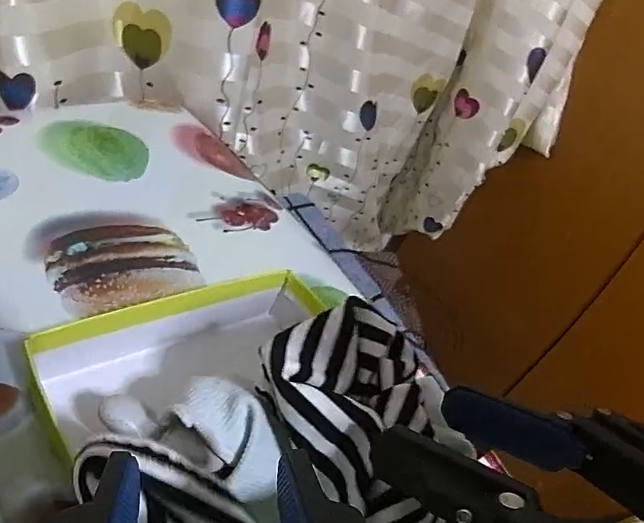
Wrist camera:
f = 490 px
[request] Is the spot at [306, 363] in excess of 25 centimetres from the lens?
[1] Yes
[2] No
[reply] [2]
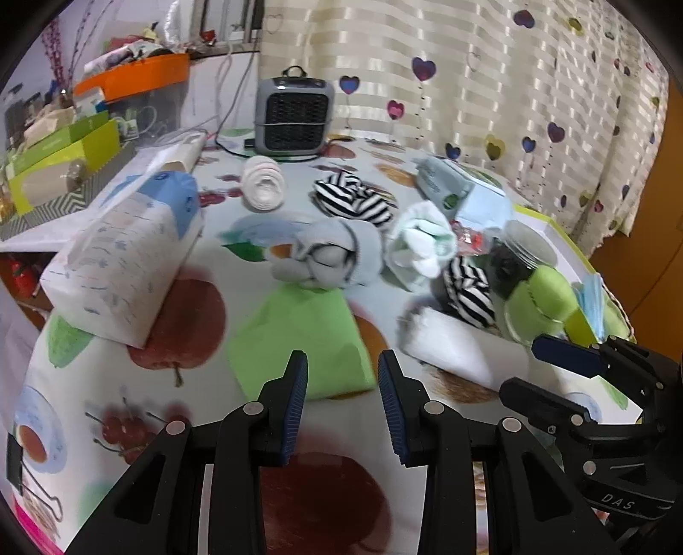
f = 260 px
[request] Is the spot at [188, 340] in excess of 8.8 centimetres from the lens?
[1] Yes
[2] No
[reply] [1]
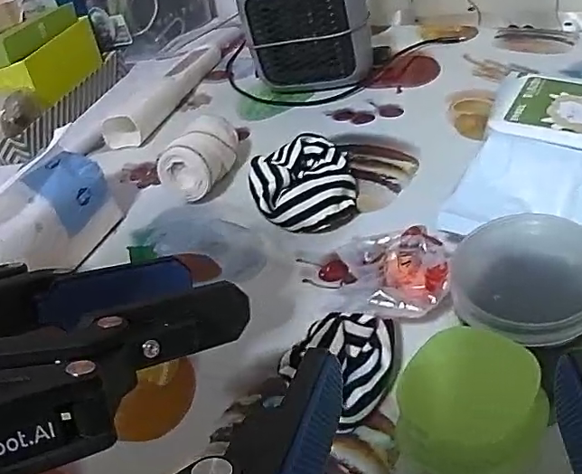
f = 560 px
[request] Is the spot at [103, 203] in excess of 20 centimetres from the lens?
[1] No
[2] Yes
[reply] [2]
